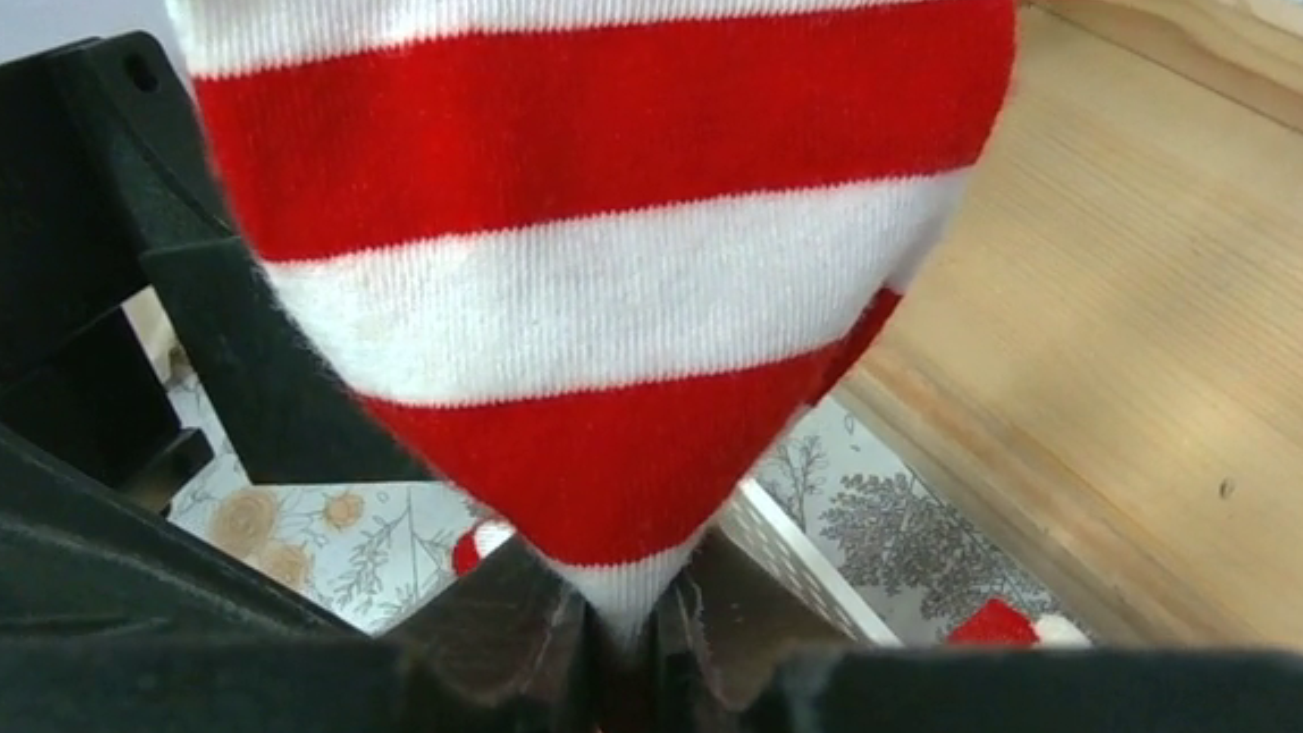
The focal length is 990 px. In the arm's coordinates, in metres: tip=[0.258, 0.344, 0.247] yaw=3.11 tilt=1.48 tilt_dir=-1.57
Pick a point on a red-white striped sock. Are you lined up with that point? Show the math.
Red-white striped sock: at (598, 37)
Spot straight below the gripper: (626, 476)
Gap right in the picture ≈ 0.023 m (measured parallel to the ground, though from here the point appears left of the landing spot)
Gap up in the picture ≈ -0.002 m
Picture right, in the arm's axes = (cos(yaw), sin(yaw)) = (cos(3.11), sin(3.11)) = (-1.000, 0.032)
Picture up, in the arm's axes = (-sin(yaw), cos(yaw)) = (-0.032, -1.000)
Move = gap right * picture right + gap up * picture up = 0.023 * (-1.000, 0.032) + (-0.002) * (-0.032, -1.000) = (-0.023, 0.003) m
Goal = tip + move = (0.258, 0.344) + (-0.023, 0.003) = (0.235, 0.347) m
Distance to move = sqrt((-0.023)^2 + 0.003^2) = 0.023 m
Lined up (within 0.02 m)? 0.023 >= 0.02, so no
